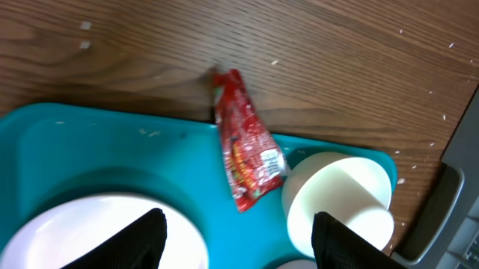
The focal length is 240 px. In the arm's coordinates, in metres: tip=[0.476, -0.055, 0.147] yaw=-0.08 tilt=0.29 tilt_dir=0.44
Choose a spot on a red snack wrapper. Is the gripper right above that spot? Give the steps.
Red snack wrapper: pixel (253, 156)
Going straight down, the gripper lands at: (201, 124)
Gap right in the image ≈ 0.042 m
Gap up in the image ≈ -0.025 m
Image right, in the arm's axes = (cos(yaw), sin(yaw)) = (cos(-0.08), sin(-0.08)) = (0.997, -0.080)
Image up, in the arm's axes = (-sin(yaw), cos(yaw)) = (0.080, 0.997)
Move = gap right * image right + gap up * image up = 0.042 * (0.997, -0.080) + (-0.025) * (0.080, 0.997) = (0.040, -0.028) m
Target = tip + move = (0.476, -0.055) + (0.040, -0.028) = (0.516, -0.083) m
Distance to move = sqrt(0.040^2 + (-0.028)^2) = 0.049 m
Lined up (within 0.02 m)? 0.049 >= 0.02, so no
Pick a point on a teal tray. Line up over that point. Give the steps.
Teal tray: pixel (80, 152)
Going straight down, the gripper lands at: (201, 124)
Gap right in the image ≈ -0.109 m
Gap up in the image ≈ -0.021 m
Image right, in the arm's axes = (cos(yaw), sin(yaw)) = (cos(-0.08), sin(-0.08)) = (0.997, -0.080)
Image up, in the arm's axes = (-sin(yaw), cos(yaw)) = (0.080, 0.997)
Move = gap right * image right + gap up * image up = -0.109 * (0.997, -0.080) + (-0.021) * (0.080, 0.997) = (-0.110, -0.012) m
Target = tip + move = (0.476, -0.055) + (-0.110, -0.012) = (0.366, -0.067) m
Distance to move = sqrt((-0.110)^2 + (-0.012)^2) = 0.111 m
Lined up to begin with (within 0.02 m)? 0.111 >= 0.02, so no
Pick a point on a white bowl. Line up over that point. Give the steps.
White bowl: pixel (337, 184)
Going straight down, the gripper lands at: (201, 124)
Gap right in the image ≈ 0.122 m
Gap up in the image ≈ -0.053 m
Image right, in the arm's axes = (cos(yaw), sin(yaw)) = (cos(-0.08), sin(-0.08)) = (0.997, -0.080)
Image up, in the arm's axes = (-sin(yaw), cos(yaw)) = (0.080, 0.997)
Move = gap right * image right + gap up * image up = 0.122 * (0.997, -0.080) + (-0.053) * (0.080, 0.997) = (0.117, -0.063) m
Target = tip + move = (0.476, -0.055) + (0.117, -0.063) = (0.593, -0.118) m
Distance to move = sqrt(0.117^2 + (-0.063)^2) = 0.133 m
Lined up to begin with (within 0.02 m)? 0.133 >= 0.02, so no
